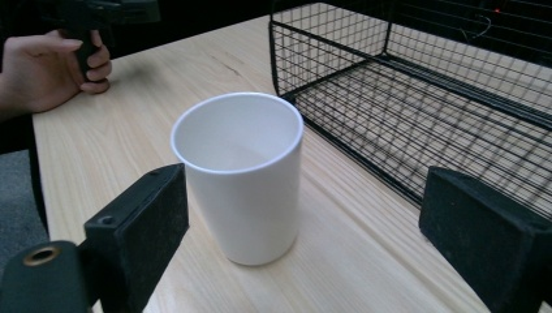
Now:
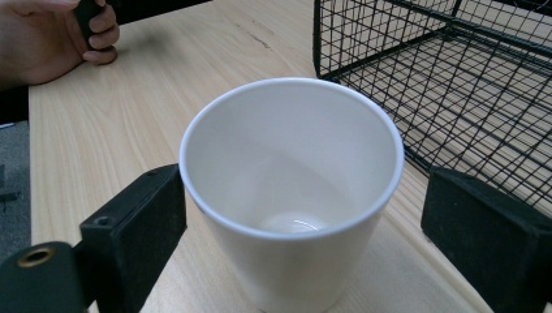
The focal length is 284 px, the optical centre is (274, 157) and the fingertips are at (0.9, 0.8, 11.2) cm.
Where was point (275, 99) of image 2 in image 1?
[233, 106]
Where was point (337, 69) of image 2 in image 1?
[293, 90]
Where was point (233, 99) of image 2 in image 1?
[204, 108]
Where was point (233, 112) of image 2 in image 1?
[205, 118]
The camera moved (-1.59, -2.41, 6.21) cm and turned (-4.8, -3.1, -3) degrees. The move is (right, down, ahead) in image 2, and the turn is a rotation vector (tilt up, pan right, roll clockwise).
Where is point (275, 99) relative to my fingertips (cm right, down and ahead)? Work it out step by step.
Same point in image 1: (233, 106)
Lens distortion: small
With the camera's turn undone = (233, 106) rotated by (4.8, 3.1, 3) degrees = (251, 80)
Parallax in x = 251 − 275 = -24 px
Pixels from centre = 251 − 274 = -23 px
Depth = (focal length × move right − pixels from centre × move ahead) / parallax = (284 × (-1.59) − (-23) × 6.21) / (-24) = (-451.56 − (-142.83)) / (-24) = -308.73 / (-24) = 12.9 cm
Right of the camera = (x − centre x) × depth / focal length = (275 − 274) × 12.9 / 284 = 0.0 cm
Down from the camera = (y − centre y) × depth / focal length = (99 − 157) × 12.9 / 284 = -2.6 cm
From the fingertips = (right, down, depth) − fingertips = (0.0, -2.6, 12.9) − (0.9, 0.8, 11.2) = (-0.9, -3.4, 1.7) cm
Between the fingers? no
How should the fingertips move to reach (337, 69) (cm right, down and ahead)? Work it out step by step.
Same point in image 1: (293, 90)
Lens distortion: small
With the camera's turn undone = (293, 90) rotated by (4.8, 3.1, 3) degrees = (313, 65)
Parallax in x = 313 − 337 = -24 px
Pixels from centre = 313 − 274 = 39 px
Depth = (focal length × move right − pixels from centre × move ahead) / parallax = (284 × (-1.59) − 39 × 6.21) / (-24) = (-451.56 − 242.19) / (-24) = -693.75 / (-24) = 28.9 cm
Right of the camera = (x − centre x) × depth / focal length = (337 − 274) × 28.9 / 284 = 6.4 cm
Down from the camera = (y − centre y) × depth / focal length = (69 − 157) × 28.9 / 284 = -9.0 cm
From the fingertips = (right, down, depth) − fingertips = (6.4, -9.0, 28.9) − (0.9, 0.8, 11.2) = (5.5, -9.8, 17.7) cm
Between the fingers? no
